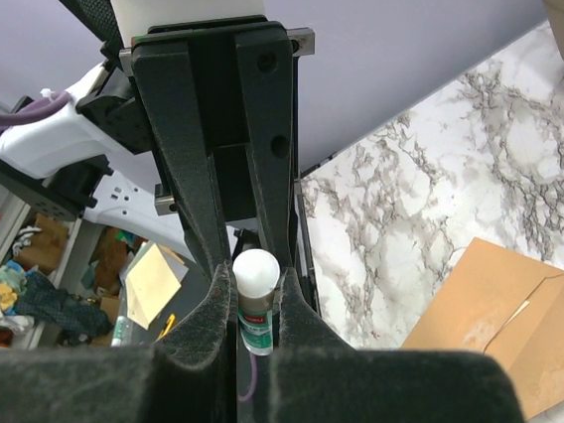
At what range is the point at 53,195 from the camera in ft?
1.452

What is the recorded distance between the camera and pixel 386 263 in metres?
0.555

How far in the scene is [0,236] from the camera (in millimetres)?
2101

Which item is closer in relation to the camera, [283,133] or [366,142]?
[283,133]

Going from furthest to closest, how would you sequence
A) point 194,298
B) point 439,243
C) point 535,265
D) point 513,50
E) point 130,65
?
point 194,298 → point 513,50 → point 439,243 → point 535,265 → point 130,65

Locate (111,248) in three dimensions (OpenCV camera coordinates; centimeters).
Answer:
(-108.3, 23.7, 245.6)

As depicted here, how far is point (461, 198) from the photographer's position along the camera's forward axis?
53.1cm

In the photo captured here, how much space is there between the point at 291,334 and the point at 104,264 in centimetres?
260.9

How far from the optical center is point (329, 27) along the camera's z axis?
0.632 m

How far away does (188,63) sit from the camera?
0.143 meters

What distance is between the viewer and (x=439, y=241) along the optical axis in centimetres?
51.9

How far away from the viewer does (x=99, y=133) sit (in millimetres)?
313

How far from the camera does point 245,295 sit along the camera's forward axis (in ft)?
0.360

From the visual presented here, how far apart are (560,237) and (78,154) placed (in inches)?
20.19

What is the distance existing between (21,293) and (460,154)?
2075 mm

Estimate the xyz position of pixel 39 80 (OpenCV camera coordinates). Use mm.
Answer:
(-412, -221, 658)

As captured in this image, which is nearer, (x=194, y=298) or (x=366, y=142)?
(x=366, y=142)

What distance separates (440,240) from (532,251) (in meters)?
0.110

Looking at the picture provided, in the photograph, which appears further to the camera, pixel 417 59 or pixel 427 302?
pixel 417 59

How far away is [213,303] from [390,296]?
18.13 inches

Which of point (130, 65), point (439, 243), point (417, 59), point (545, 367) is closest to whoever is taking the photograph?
point (130, 65)

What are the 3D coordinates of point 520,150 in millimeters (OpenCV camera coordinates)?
(315, -80, 511)

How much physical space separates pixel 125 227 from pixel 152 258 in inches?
20.67
